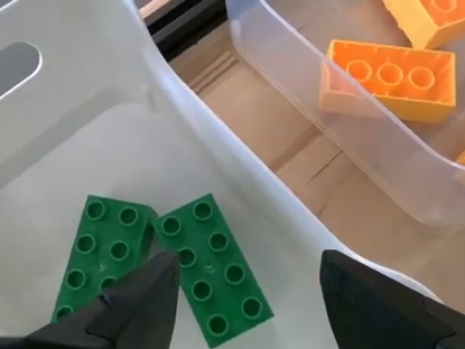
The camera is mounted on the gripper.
**Question:** To swap the green block near (219, 285) and the orange block near (436, 21), which way should someone at the camera slide the orange block near (436, 21), right or left?
**Answer:** left

**Question:** Poking the orange block near (436, 21) so it moves toward the image's vertical centre line: right or left side?
**Answer:** right

